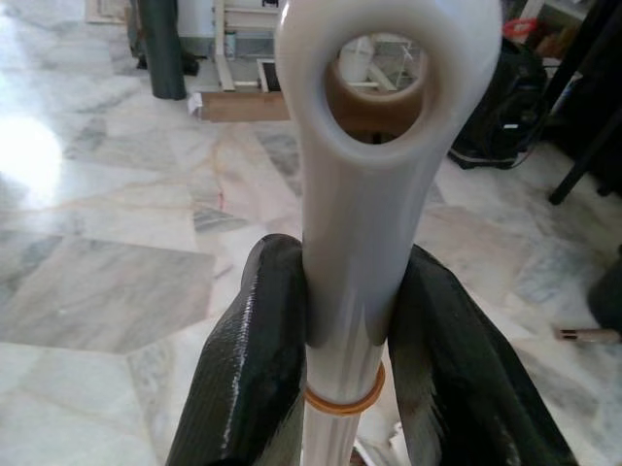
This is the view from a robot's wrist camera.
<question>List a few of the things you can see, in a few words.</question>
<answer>Pale handle, black gripper fingers, marble floor, black bag</answer>
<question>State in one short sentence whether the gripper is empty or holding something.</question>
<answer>The gripper is holding something between its fingers.</answer>
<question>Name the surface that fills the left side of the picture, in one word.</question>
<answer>Floor</answer>
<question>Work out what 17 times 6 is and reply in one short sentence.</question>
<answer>17 times 6 is 102.</answer>
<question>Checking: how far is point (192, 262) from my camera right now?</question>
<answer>39.7 in</answer>
